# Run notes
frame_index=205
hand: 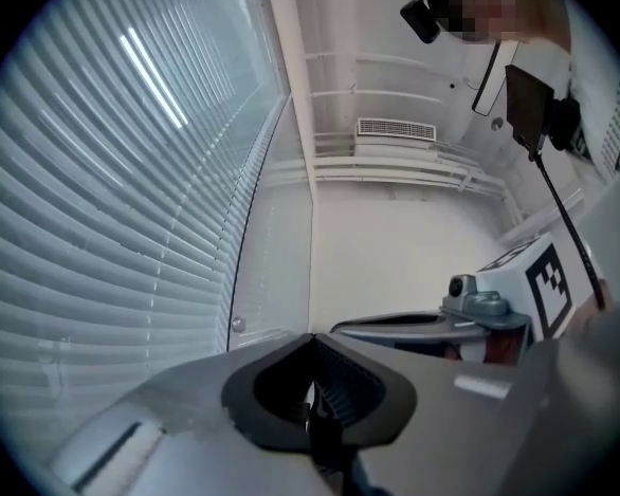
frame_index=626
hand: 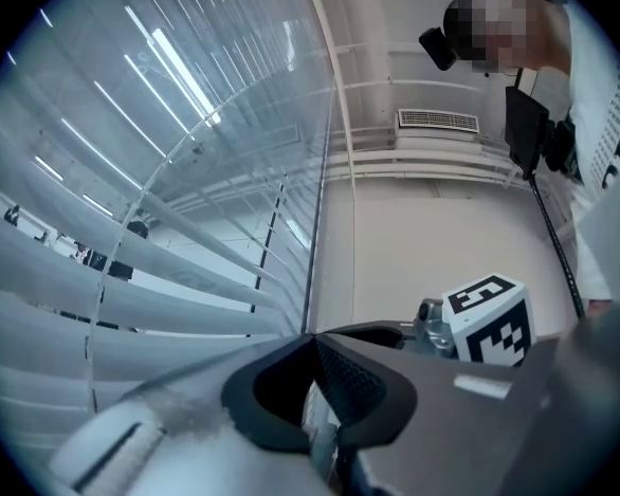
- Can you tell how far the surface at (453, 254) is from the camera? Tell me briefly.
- It's roughly 139 cm from the lens.
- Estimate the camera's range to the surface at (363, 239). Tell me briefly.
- It's about 161 cm away.
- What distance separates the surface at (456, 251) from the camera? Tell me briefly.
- Depth: 139 cm.
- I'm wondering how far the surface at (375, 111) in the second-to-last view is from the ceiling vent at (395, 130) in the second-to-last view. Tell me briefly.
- Around 50 cm.
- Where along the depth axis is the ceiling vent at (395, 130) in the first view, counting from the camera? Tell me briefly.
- 143 cm.
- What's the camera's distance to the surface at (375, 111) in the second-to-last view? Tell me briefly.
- Roughly 161 cm.
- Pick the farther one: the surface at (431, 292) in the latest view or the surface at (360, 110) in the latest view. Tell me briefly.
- Looks like the surface at (360, 110) in the latest view.
